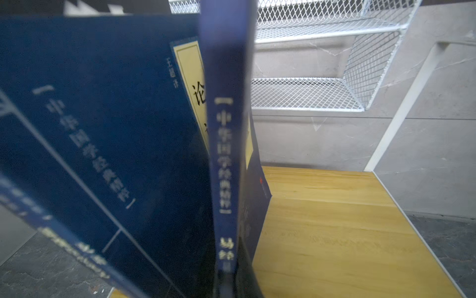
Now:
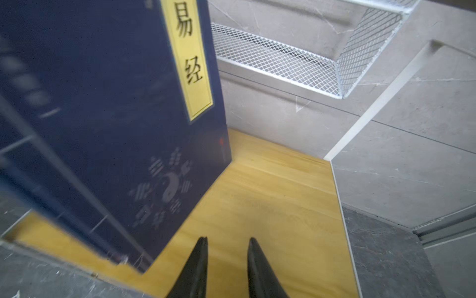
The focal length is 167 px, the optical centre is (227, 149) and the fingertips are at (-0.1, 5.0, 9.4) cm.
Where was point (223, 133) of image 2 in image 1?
[260, 172]
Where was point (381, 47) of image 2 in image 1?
[389, 59]
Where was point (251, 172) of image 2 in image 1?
[298, 204]
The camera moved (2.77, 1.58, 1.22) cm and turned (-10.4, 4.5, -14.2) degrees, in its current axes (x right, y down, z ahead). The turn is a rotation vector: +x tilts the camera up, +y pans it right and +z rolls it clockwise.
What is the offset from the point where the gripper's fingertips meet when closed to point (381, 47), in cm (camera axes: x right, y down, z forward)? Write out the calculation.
Match in image 1: (389, 59)
Lens distortion: small
Without the rotation = (389, 59) rotated by (10.4, -4.5, 14.2) degrees = (399, 69)
Parallax in y = 69 - 47 = 22 px
Pixels from centre = 69 - 149 = -80 px
Depth = (focal length · move down - pixels from centre · move ahead) / parallax = (167 · 1.58 - (-80) · 1.22) / 22 = (263.86 - (-97.6)) / 22 = 361.46 / 22 = 16.4 cm
Right of the camera ≈ 15.2 cm
Down from the camera ≈ -9.3 cm
Offset = (right, down, depth) - fingertips = (15.2, -9.3, 16.4) - (-0.1, 5.0, 9.4) = (15.3, -14.3, 7.0) cm
Would closing now pinch that exact spot? no
